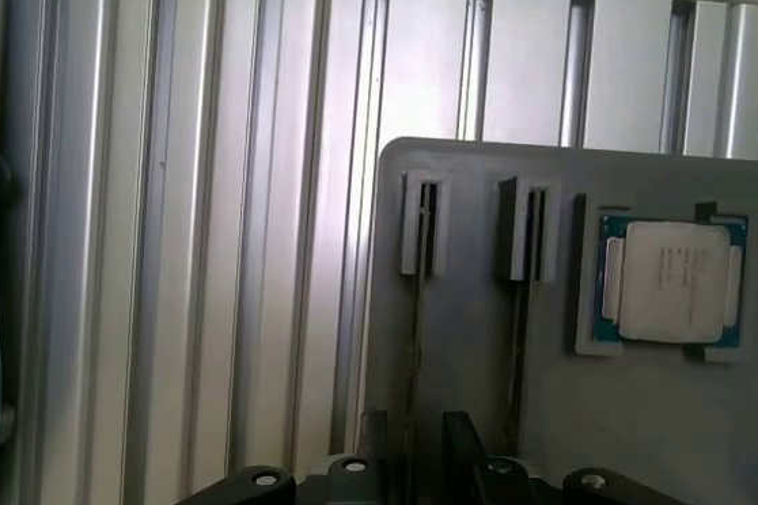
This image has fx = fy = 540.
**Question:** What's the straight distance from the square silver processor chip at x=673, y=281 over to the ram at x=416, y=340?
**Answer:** That's roughly 9.3 centimeters.

